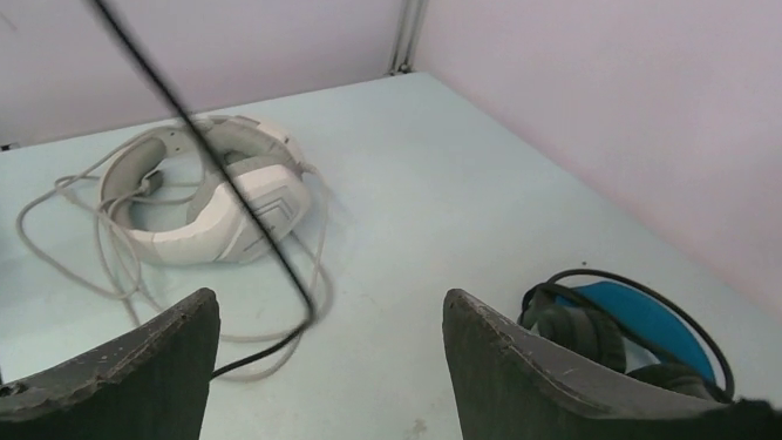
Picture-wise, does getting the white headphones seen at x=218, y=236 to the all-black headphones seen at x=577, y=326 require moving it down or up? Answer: down
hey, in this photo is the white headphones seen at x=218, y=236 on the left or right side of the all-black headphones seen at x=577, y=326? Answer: left
